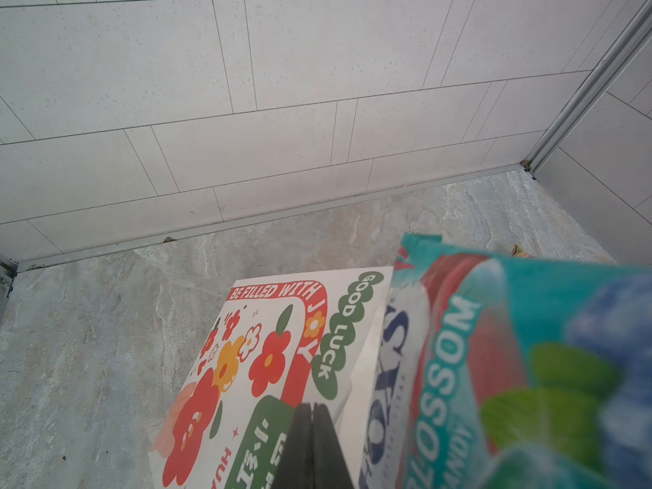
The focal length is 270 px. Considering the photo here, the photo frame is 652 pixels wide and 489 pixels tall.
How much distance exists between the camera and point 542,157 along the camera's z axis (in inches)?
29.05

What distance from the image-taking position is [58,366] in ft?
1.216

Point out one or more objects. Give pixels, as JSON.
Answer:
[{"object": "held pouch", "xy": [524, 338]}]

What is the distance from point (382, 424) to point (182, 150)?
48.3 centimetres

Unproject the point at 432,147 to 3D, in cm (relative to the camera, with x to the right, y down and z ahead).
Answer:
(23.1, -19.7, 62.8)

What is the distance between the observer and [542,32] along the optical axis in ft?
1.677

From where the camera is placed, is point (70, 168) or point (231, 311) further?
point (70, 168)

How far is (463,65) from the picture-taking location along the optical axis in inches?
19.91

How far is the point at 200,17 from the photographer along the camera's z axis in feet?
1.097

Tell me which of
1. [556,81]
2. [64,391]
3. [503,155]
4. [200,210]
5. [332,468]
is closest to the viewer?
[332,468]

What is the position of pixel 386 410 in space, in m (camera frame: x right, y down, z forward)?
(0.017, 0.043, 0.074)

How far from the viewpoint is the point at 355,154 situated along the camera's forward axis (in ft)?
1.871

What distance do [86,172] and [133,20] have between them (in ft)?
0.739

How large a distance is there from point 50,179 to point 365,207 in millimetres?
548

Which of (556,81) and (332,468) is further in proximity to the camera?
(556,81)

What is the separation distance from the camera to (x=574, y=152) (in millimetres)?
685

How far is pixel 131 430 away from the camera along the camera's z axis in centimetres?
33.6

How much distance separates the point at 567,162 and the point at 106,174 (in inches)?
38.18
